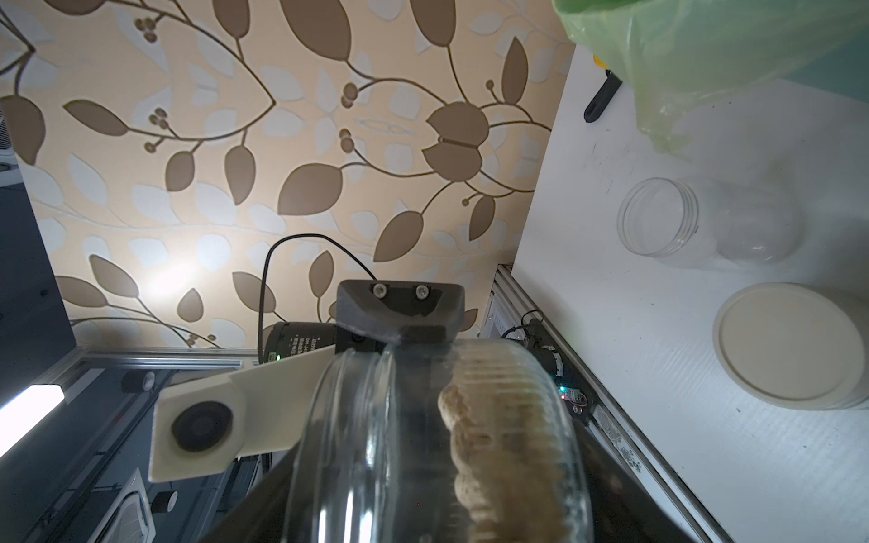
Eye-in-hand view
Tool tip moves 240 millimeters along its heading. Still short of the lid near column 789, row 344 afterwards?
[a] Yes [b] No
Answer: [b]
Compared with the jaws, is the lid near column 789, row 344 on the left or the right?
[a] left [b] right
Answer: [b]
